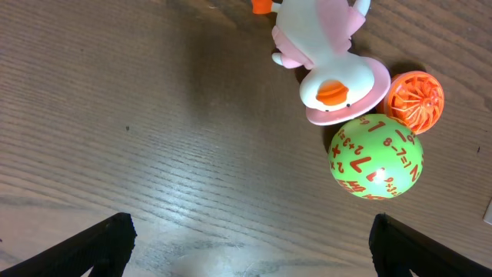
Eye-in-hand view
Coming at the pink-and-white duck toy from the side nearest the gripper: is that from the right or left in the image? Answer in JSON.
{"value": "left"}
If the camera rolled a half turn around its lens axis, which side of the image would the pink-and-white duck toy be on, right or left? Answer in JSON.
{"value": "left"}
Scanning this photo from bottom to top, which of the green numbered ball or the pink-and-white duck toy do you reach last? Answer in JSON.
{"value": "the pink-and-white duck toy"}
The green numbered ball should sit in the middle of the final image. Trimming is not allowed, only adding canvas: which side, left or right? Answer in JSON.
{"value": "right"}
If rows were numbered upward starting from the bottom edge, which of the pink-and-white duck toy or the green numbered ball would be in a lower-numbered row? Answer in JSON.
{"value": "the green numbered ball"}
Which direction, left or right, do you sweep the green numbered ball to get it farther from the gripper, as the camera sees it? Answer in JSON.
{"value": "right"}
